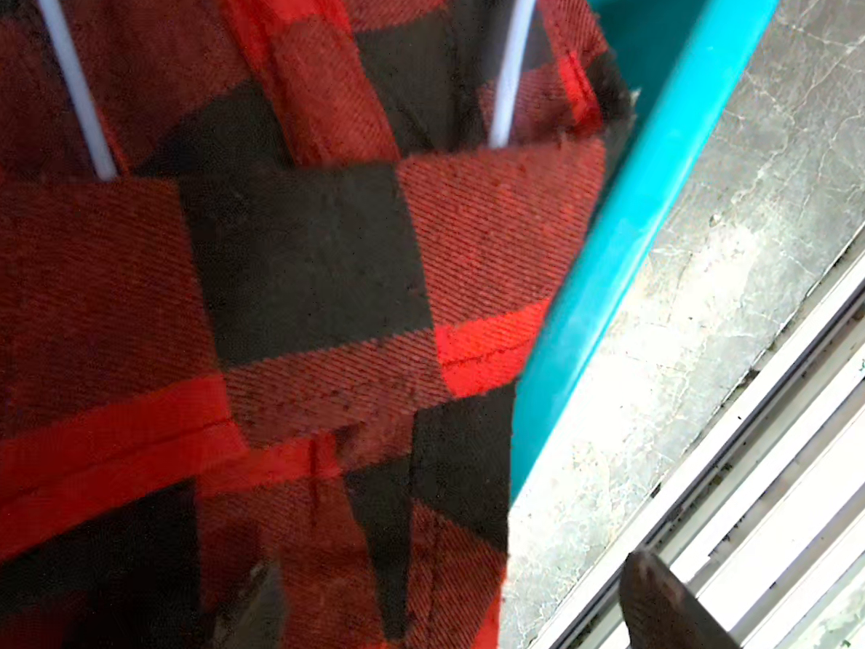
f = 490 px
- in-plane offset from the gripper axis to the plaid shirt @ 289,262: left: 1.2 in; up: 2.1 in
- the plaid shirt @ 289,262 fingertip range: 2.5 in
